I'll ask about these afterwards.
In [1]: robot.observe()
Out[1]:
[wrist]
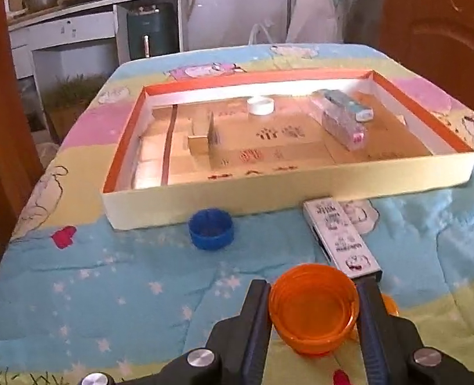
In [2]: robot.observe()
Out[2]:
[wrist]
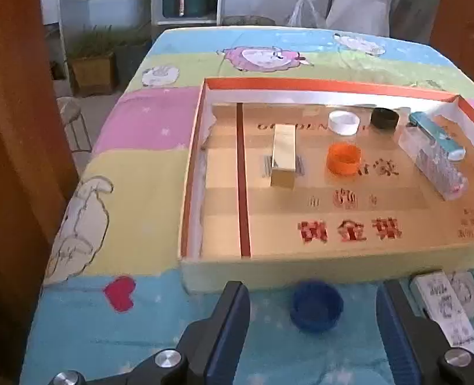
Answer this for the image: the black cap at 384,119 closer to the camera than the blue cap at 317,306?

No.

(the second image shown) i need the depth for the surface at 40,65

222 mm.

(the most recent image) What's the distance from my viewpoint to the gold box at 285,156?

271 mm.

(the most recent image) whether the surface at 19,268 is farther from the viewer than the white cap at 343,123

No.

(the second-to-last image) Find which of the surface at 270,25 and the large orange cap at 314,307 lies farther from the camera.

The surface at 270,25.

